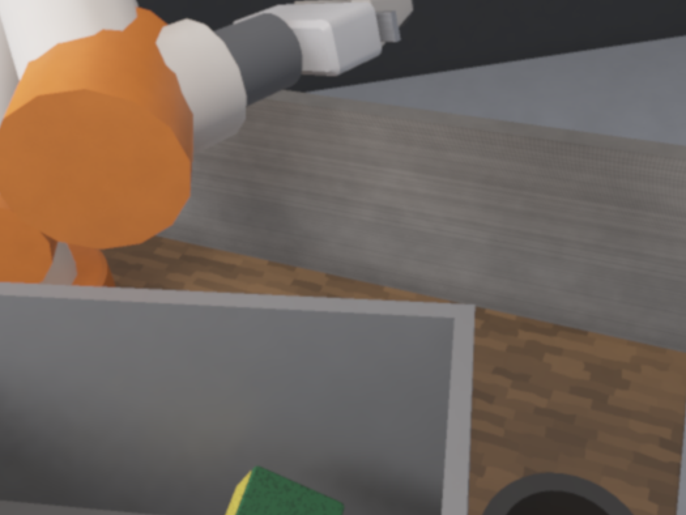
- The spot at pixel (545,347) closer than 30 cm to the lens? Return a boolean.
- False
- Is it the case that the spot at pixel (166,374) lies farther from the camera than the spot at pixel (433,136)? Return a boolean.
- False
- Looking at this photo, what's the depth of the spot at pixel (110,494)?
- 53.4 cm
